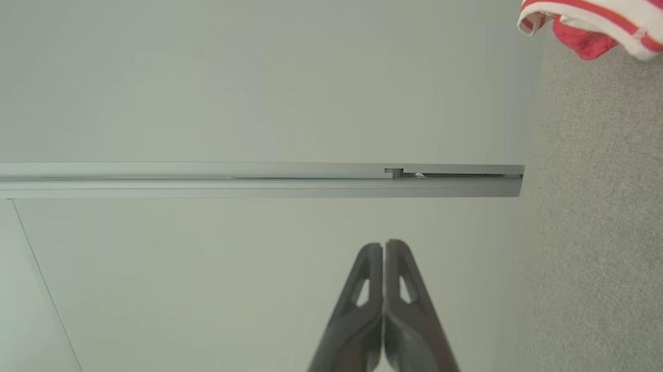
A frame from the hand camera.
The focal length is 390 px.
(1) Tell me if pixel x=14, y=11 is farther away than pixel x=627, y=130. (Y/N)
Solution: Y
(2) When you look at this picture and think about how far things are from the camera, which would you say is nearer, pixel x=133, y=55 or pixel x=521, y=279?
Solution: Pixel x=521, y=279 is closer.
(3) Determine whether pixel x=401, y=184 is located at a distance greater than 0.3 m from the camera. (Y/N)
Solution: Y
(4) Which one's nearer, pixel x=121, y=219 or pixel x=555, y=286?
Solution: Closer: pixel x=555, y=286
